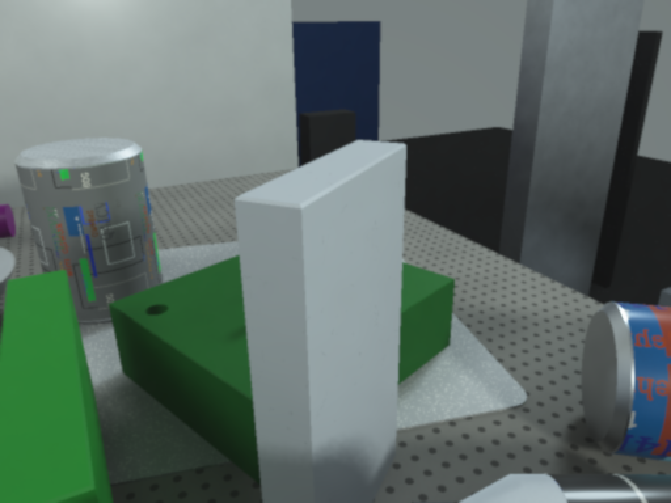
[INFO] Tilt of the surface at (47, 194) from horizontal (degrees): 90
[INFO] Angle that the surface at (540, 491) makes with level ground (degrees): 8
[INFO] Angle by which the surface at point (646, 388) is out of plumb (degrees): 27
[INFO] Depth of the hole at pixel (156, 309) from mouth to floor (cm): 0.5
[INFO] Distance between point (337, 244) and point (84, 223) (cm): 23.4
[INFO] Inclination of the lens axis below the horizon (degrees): 23
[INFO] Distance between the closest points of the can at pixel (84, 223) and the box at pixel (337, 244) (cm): 18.7
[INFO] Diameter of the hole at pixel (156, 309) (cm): 1.2
